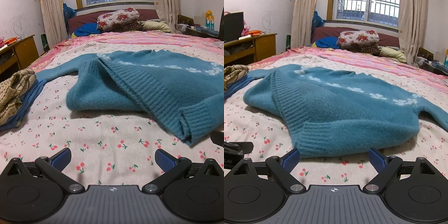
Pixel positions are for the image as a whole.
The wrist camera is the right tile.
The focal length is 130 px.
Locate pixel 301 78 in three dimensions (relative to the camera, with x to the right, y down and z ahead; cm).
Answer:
(-11.6, -11.3, 41.5)

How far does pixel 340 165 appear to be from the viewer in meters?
0.196

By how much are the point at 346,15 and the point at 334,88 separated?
253.0 cm

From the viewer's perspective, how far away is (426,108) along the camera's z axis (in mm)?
292

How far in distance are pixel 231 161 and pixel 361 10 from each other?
9.202ft

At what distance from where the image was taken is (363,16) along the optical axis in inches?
76.95

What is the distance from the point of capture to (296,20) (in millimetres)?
1878

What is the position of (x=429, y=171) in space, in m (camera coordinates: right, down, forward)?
(0.065, 0.039, 0.064)

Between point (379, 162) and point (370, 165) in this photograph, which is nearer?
point (379, 162)

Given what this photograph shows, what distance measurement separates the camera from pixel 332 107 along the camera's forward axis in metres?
0.238

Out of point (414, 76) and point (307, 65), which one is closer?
point (307, 65)

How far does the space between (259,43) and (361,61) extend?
1.164 m

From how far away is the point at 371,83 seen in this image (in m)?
0.458

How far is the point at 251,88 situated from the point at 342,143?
278 mm

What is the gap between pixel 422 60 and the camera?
5.184ft

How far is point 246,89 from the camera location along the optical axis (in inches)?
15.03

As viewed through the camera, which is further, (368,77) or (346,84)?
(368,77)
